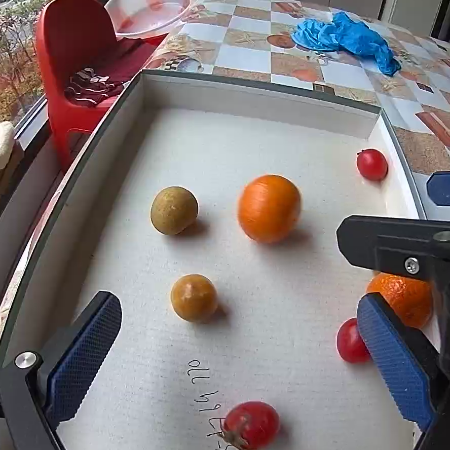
<question>Does the red tomato at (250, 424) fail to be farther from the camera than the brown fruit at (174, 210)? Answer in JSON.</question>
<answer>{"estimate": "yes"}</answer>
<question>If you crop this photo a little at a time from the top edge, which of the brown fruit at (174, 210) or the small orange fruit at (194, 298) gets cut off first? Answer in JSON.</question>
<answer>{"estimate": "the brown fruit"}</answer>
<question>Splitting the picture with one vertical line so the red tomato at (250, 424) and the brown fruit at (174, 210) land on different sides, which side gets the brown fruit at (174, 210): left or right? Answer in JSON.</question>
<answer>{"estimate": "left"}</answer>
